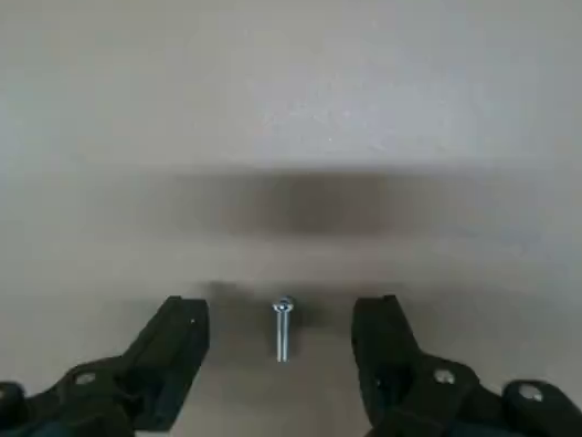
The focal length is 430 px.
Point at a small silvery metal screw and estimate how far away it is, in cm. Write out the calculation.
Location: (283, 332)
Opposite edges: (283, 297), (283, 362)
Apparent size = 362 - 297 = 65 px
Physical size ~ 3.0 cm
Distance = focal length * physical size / apparent size = 430 * 3.0 / 65 = 19.8 cm
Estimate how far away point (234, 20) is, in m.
0.185
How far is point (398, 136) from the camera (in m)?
0.182
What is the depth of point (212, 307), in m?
0.191
